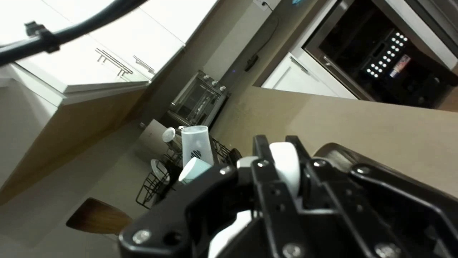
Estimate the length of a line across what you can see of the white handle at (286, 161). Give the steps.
Actual size ≈ 3.2 cm
Opposite edges: (281, 142), (296, 196)
Size in pixels = √((296 - 281)² + (196 - 142)²) = 56 px
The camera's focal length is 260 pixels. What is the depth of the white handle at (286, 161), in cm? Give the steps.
Depth = focal length × actual size / size in pixels = 260 × 3.2 / 56 = 14.9 cm
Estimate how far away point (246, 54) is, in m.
2.133
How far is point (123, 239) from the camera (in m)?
0.080
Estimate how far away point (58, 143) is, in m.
0.688
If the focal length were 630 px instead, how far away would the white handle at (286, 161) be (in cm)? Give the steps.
Depth = focal length × actual size / size in pixels = 630 × 3.2 / 56 = 36.0 cm
